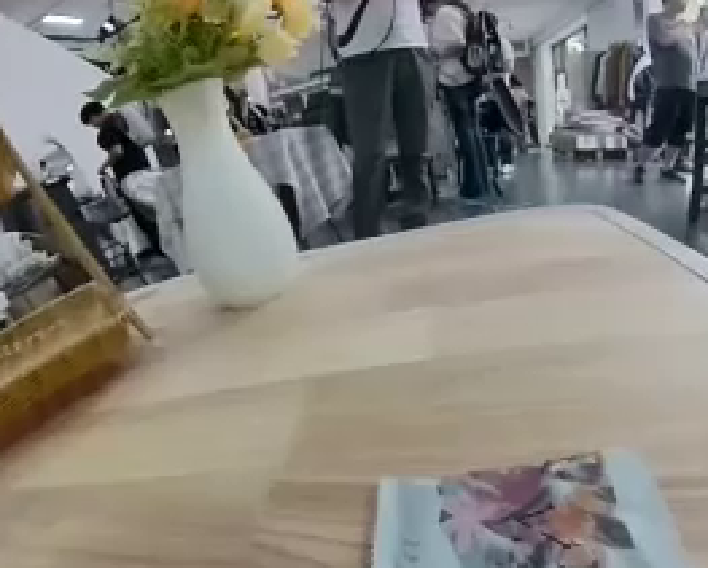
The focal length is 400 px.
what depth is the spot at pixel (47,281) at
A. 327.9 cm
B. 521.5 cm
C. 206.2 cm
C. 206.2 cm
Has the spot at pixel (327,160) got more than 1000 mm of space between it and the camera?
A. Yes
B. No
A. Yes
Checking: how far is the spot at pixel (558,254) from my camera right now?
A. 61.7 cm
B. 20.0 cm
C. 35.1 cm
C. 35.1 cm
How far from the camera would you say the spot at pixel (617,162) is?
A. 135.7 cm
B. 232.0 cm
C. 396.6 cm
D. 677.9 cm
C. 396.6 cm
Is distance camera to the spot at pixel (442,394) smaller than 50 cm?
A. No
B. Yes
B. Yes
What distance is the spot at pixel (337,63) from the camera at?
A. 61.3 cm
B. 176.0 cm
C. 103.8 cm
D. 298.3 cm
B. 176.0 cm
